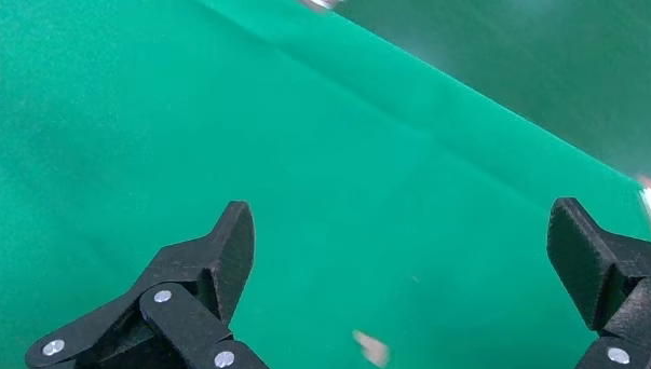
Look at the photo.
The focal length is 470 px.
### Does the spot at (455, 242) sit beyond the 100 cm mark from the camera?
no

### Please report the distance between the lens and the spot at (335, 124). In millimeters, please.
528 mm, roughly.

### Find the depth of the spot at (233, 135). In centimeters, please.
That's 56.3 cm.

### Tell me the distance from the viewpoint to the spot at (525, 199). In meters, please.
I'd estimate 0.427 m.

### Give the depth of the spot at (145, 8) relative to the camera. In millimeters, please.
It's 699 mm away.

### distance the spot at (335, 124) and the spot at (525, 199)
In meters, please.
Somewhere around 0.218 m.

